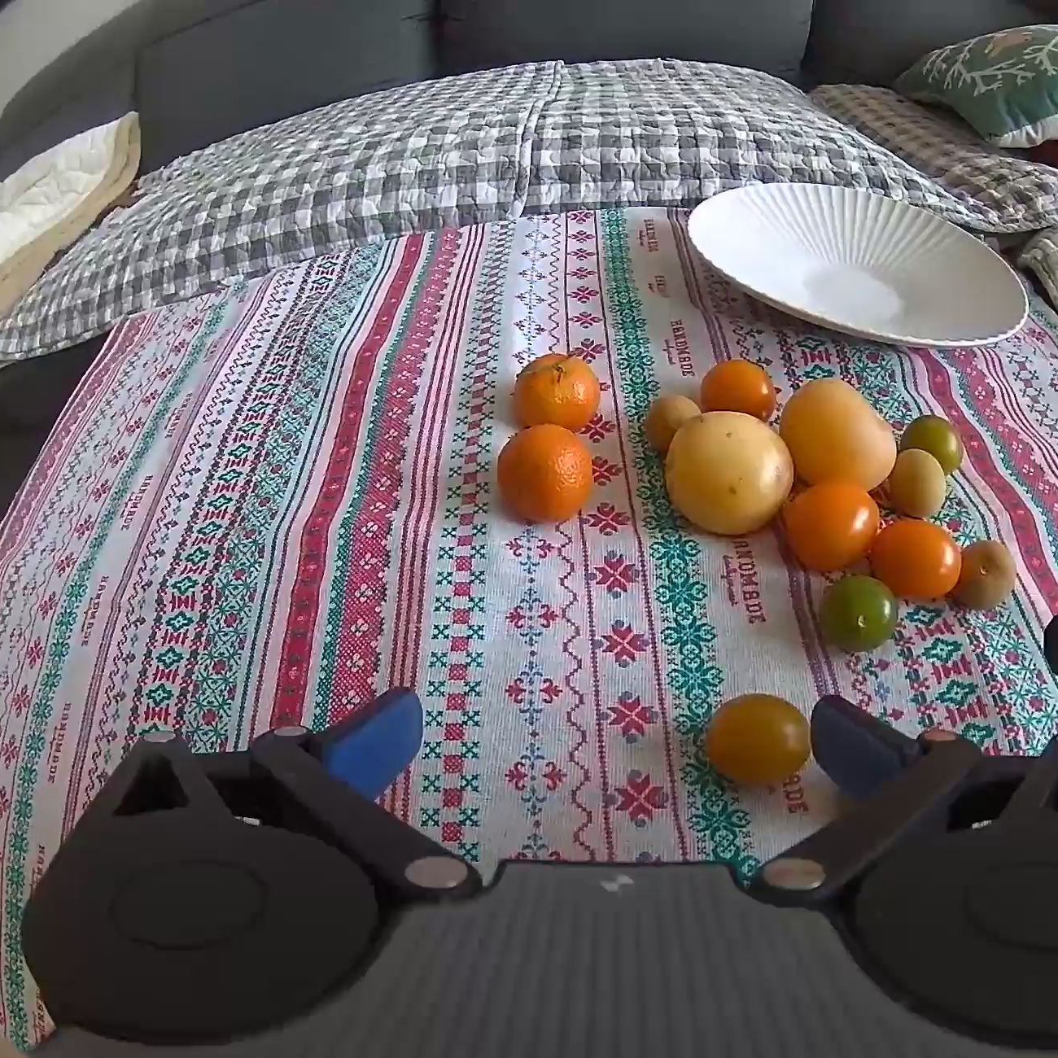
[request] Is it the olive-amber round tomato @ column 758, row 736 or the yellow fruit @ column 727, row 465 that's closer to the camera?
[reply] the olive-amber round tomato
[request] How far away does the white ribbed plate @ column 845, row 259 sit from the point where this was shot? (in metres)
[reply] 0.356m, roughly.
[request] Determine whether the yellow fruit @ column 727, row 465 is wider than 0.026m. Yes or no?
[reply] yes
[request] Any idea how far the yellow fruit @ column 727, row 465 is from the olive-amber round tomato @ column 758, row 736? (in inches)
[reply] Roughly 3.9in.
